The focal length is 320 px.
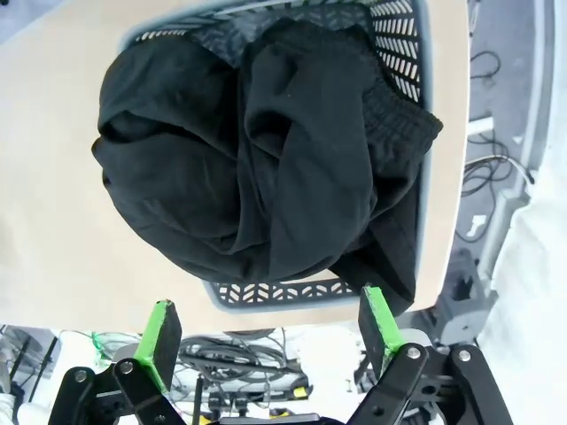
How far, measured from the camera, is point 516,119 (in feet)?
3.894

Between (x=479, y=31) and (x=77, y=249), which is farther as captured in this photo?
(x=479, y=31)

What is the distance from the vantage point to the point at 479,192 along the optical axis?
142.9 centimetres

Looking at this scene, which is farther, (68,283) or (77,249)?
(68,283)

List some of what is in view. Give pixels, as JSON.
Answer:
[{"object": "black bottoms", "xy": [267, 150]}]

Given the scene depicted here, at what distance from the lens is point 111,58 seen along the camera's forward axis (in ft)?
0.993

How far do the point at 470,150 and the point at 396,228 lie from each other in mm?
1334

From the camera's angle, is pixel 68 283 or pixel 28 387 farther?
pixel 28 387

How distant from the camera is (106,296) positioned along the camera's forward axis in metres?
0.540

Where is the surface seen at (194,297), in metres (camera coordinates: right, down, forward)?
(-0.153, 0.135, 0.530)

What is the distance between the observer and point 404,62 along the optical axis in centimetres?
23.3

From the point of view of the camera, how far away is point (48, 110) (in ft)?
1.087

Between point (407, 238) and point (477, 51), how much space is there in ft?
4.113

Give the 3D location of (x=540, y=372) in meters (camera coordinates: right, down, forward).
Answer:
(1.422, 0.843, 1.214)

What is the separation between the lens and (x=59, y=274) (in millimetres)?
512

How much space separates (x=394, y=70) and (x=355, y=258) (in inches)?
7.46

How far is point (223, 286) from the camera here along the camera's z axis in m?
0.349

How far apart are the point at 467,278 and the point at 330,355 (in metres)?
1.339
